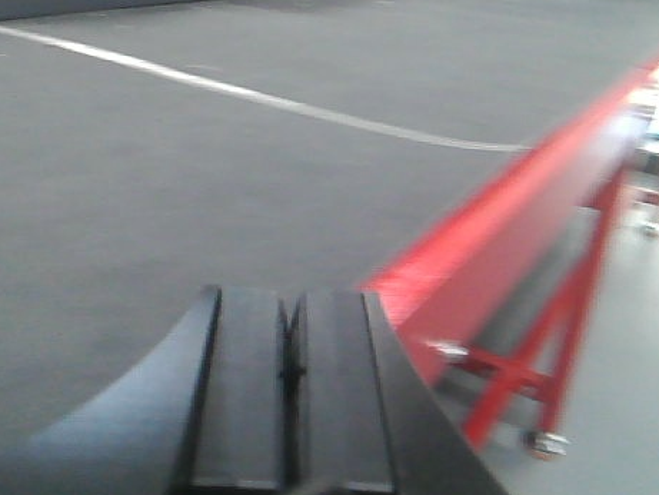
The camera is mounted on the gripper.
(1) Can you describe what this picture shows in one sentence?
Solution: A dark gripper points over a dark grey surface with a curved white line on it, beside a red barrier or frame with slanted legs that stands on a lighter grey floor.
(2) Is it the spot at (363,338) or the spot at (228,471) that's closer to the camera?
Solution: The spot at (228,471).
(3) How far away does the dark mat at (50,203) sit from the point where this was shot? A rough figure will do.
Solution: 0.49 metres.
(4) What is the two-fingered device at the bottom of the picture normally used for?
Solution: Gripping and picking up objects
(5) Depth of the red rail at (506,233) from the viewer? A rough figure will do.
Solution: 0.57 metres.
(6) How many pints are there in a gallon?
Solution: There are 8 pints in a gallon.
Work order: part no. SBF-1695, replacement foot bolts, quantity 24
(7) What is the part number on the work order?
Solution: SBF-1695
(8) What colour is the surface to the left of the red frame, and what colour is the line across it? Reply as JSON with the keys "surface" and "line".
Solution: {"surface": "dark grey", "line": "white"}
